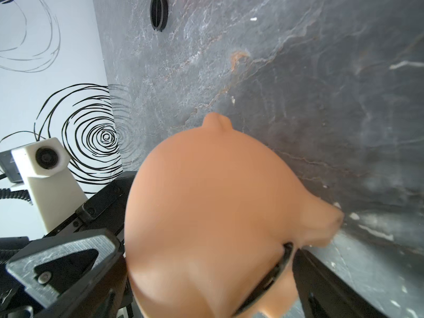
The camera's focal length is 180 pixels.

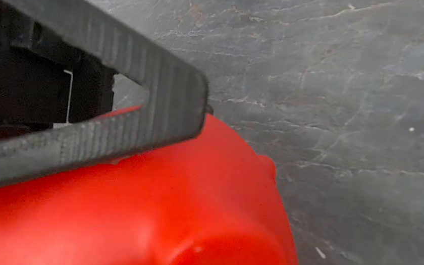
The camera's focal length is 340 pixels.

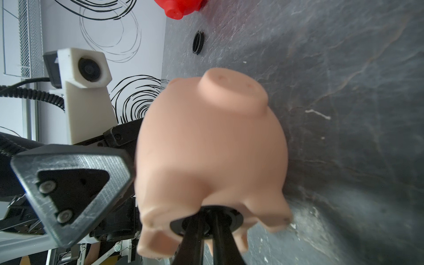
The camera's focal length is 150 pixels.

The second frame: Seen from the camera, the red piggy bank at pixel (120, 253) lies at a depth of 7.4 centimeters.
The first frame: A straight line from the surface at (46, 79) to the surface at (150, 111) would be 38.9 centimeters long.
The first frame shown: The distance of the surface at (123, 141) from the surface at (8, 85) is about 28.9 centimeters.
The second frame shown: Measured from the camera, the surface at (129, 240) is 7.5 centimeters away.
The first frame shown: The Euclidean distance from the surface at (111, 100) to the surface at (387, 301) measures 57.5 centimeters.
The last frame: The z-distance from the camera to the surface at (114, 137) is 15.3 centimeters.
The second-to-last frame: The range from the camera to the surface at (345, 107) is 20.0 centimeters.
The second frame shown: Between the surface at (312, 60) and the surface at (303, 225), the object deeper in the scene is the surface at (312, 60).
